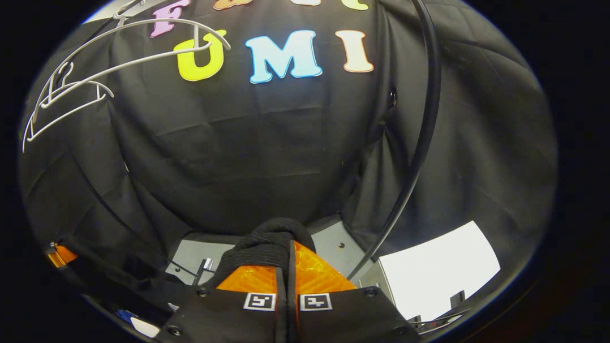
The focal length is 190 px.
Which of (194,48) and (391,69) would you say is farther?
(391,69)

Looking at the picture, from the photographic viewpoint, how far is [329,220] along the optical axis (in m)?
1.249

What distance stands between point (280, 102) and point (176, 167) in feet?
2.179

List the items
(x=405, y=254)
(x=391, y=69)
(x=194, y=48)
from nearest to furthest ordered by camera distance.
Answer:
(x=194, y=48) < (x=405, y=254) < (x=391, y=69)

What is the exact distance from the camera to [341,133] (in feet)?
2.883

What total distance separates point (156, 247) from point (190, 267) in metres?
0.267

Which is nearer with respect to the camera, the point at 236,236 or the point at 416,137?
the point at 416,137

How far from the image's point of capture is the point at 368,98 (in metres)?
0.804

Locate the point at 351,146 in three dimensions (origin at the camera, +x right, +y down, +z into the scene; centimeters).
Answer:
(25.0, -14.6, 93.5)

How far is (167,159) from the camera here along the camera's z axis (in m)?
0.755

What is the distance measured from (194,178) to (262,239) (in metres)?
0.902

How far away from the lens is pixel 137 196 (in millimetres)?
704

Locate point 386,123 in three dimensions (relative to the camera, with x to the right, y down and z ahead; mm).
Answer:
(435, -278, 857)

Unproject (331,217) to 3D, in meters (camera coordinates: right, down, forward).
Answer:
(0.194, 0.377, 1.266)

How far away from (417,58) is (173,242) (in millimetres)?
1870

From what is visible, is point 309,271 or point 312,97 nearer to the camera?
point 309,271

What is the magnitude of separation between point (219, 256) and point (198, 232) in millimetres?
300

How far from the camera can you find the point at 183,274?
2.470ft

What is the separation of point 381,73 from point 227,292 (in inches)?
39.98

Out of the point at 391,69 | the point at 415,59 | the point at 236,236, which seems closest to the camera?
the point at 415,59

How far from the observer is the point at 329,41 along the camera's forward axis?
0.653 m

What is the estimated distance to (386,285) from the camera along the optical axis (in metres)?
0.361

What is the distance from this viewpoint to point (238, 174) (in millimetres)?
891
